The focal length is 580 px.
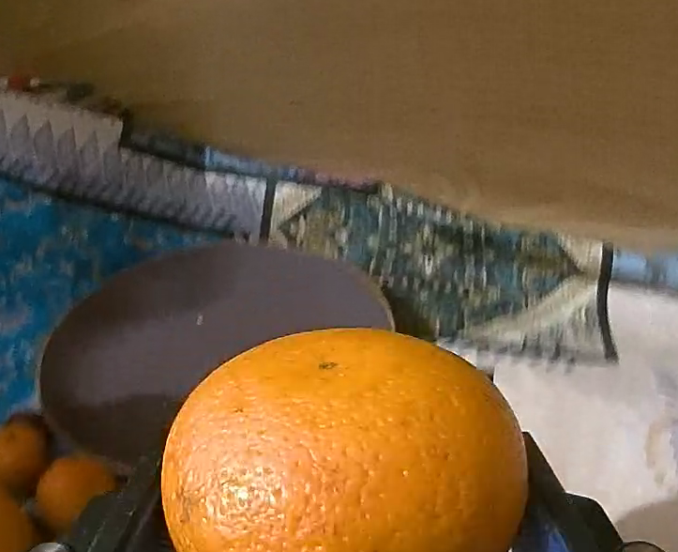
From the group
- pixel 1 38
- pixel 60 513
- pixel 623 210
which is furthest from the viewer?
pixel 1 38

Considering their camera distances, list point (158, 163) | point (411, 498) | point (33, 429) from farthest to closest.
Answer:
point (158, 163)
point (33, 429)
point (411, 498)

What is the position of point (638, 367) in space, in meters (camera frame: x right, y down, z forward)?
(0.170, 0.050, 0.295)

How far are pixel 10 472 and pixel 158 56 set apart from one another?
0.316 meters

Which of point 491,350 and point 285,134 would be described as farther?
point 285,134

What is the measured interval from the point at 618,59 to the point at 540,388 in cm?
20.4

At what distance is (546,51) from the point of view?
323 mm

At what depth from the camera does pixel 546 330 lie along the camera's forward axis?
0.338 m

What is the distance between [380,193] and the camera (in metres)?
0.399

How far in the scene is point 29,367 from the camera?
31.3 centimetres

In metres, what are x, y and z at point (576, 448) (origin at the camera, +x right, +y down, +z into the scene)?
(0.111, 0.079, 0.246)

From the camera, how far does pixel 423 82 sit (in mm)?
360

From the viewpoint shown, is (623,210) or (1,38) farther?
(1,38)

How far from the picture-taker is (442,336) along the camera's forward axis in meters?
0.332

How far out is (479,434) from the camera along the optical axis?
3.12 inches

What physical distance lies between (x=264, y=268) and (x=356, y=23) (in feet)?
0.558

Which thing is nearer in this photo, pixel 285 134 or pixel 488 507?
pixel 488 507

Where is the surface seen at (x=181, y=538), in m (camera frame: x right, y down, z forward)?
(-0.024, 0.040, 0.081)

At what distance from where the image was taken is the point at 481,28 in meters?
0.329

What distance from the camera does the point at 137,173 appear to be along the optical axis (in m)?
0.393

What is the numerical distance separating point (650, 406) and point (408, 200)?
20.4 centimetres

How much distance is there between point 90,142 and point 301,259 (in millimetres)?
168
